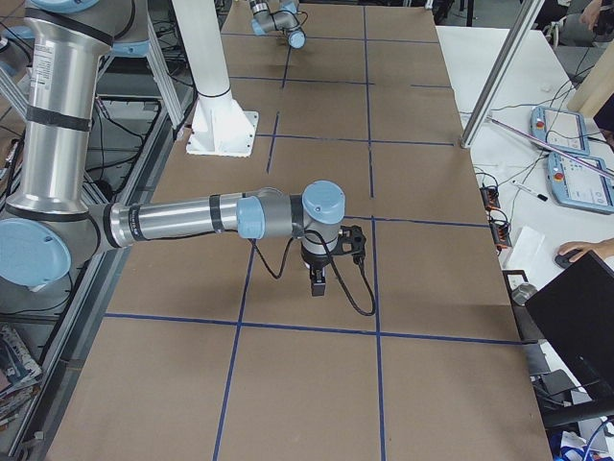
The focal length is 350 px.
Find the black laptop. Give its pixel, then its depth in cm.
(573, 313), 83.9 cm
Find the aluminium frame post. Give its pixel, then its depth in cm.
(523, 22), 102.9 cm
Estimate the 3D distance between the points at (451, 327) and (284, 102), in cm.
117.1
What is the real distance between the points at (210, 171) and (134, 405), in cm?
81.6
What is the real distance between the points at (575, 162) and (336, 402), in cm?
138.9
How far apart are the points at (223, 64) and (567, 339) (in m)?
1.289
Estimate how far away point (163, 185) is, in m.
1.320
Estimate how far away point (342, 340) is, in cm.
100.0
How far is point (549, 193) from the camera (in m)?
1.437
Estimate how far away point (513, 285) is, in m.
1.131
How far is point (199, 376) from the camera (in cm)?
94.2
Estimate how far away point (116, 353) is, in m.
0.977
